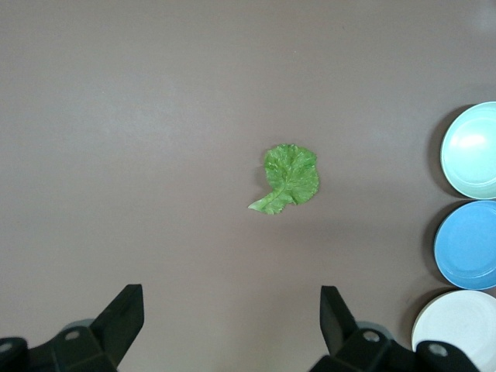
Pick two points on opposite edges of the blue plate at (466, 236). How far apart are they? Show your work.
True size ≈ 18.9 cm
Opposite edges: (465, 204), (465, 288)
Size in the image = 288 - 204 = 84 px
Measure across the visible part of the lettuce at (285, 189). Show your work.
True size ≈ 14.5 cm
Opposite edges: (278, 213), (299, 147)
Size in the image = √((299 - 278)² + (213 - 147)²) = 69 px
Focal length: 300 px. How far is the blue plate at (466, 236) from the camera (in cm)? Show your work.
Depth = focal length · true size / size in the image = 300 · 18.9 / 84 = 67.5 cm
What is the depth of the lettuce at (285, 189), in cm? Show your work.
Depth = focal length · true size / size in the image = 300 · 14.5 / 69 = 63.0 cm
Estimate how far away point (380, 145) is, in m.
0.628
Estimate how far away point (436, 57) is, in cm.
60.6
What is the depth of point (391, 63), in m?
0.606
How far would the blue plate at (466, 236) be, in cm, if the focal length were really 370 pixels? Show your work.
Depth = focal length · true size / size in the image = 370 · 18.9 / 84 = 83.2 cm
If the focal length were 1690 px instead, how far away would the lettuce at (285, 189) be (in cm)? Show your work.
Depth = focal length · true size / size in the image = 1690 · 14.5 / 69 = 355.1 cm
